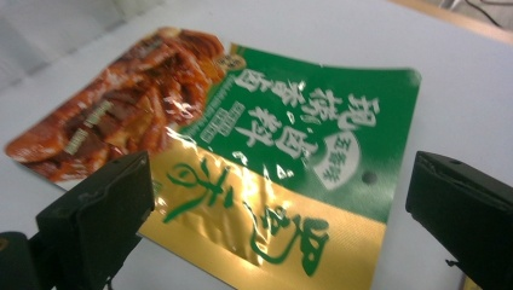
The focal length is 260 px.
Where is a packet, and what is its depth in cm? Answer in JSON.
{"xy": [270, 131], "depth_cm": 17.0}
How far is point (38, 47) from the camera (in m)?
0.21
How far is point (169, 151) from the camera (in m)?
0.16
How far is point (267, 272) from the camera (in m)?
0.13
